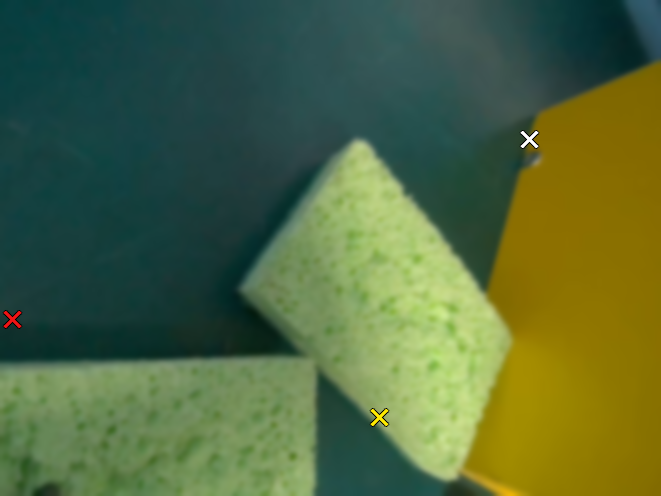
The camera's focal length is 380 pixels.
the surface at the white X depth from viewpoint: 0.25 meters
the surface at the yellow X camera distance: 0.14 meters
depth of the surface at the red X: 0.09 meters
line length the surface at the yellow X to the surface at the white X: 0.18 meters
